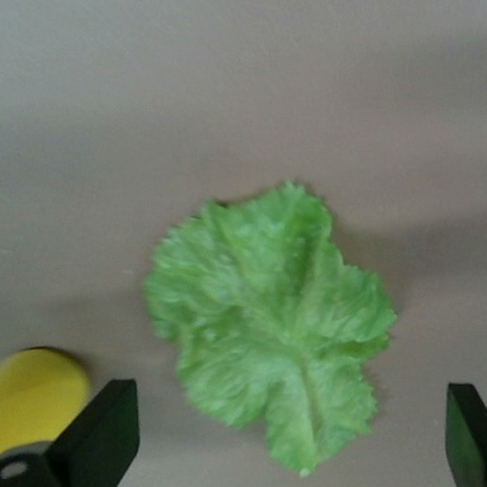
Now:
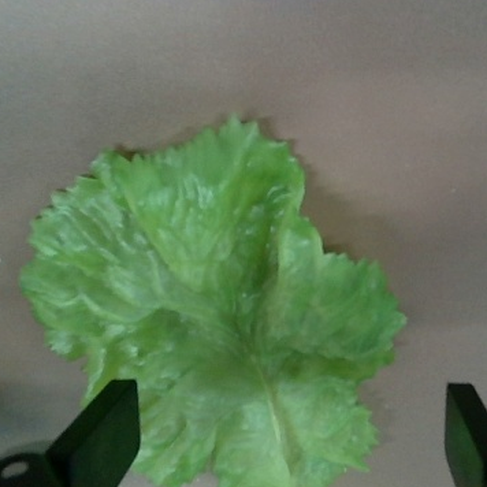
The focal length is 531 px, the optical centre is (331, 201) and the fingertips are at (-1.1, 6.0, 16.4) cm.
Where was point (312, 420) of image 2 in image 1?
[331, 392]
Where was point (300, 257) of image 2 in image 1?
[328, 269]
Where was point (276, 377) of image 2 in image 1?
[308, 357]
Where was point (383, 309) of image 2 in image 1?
[381, 305]
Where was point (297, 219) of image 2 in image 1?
[327, 245]
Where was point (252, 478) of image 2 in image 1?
[288, 432]
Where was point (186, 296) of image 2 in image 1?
[252, 296]
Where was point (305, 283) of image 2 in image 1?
[331, 285]
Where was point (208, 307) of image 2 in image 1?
[265, 305]
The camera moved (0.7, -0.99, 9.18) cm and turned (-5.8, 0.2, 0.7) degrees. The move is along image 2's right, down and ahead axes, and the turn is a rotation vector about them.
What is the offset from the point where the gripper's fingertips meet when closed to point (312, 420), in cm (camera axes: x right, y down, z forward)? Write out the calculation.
Same point in image 1: (331, 392)
Lens distortion: small
Without the rotation = (331, 392) rotated by (5.8, -0.2, -0.7) degrees = (331, 333)
Parallax in y = 333 − 420 = -87 px
Pixels from centre = 333 − 201 = 132 px
Depth = (focal length × move down − pixels from centre × move ahead) / parallax = (531 × (-0.99) − 132 × 9.18) / (-87) = (-525.69 − 1211.76) / (-87) = -1737.45 / (-87) = 20.0 cm
Right of the camera = (x − centre x) × depth / focal length = (312 − 331) × 20.0 / 531 = -0.7 cm
Down from the camera = (y − centre y) × depth / focal length = (420 − 201) × 20.0 / 531 = 8.2 cm
From the fingertips = (right, down, depth) − fingertips = (-0.7, 8.2, 20.0) − (-1.1, 6.0, 16.4) = (0.4, 2.2, 3.6) cm
Would the fingertips close on that exact spot? no
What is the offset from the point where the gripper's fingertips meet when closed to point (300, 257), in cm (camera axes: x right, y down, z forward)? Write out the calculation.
Same point in image 1: (328, 269)
Lens distortion: small
Without the rotation = (328, 269) rotated by (5.8, -0.2, -0.7) degrees = (327, 215)
Parallax in y = 215 − 257 = -42 px
Pixels from centre = 215 − 201 = 14 px
Depth = (focal length × move down − pixels from centre × move ahead) / parallax = (531 × (-0.99) − 14 × 9.18) / (-42) = (-525.69 − 128.52) / (-42) = -654.21 / (-42) = 15.6 cm
Right of the camera = (x − centre x) × depth / focal length = (300 − 331) × 15.6 / 531 = -0.9 cm
Down from the camera = (y − centre y) × depth / focal length = (257 − 201) × 15.6 / 531 = 1.6 cm
From the fingertips = (right, down, depth) − fingertips = (-0.9, 1.6, 15.6) − (-1.1, 6.0, 16.4) = (0.2, -4.4, -0.8) cm
Would the fingertips close on that exact spot? no
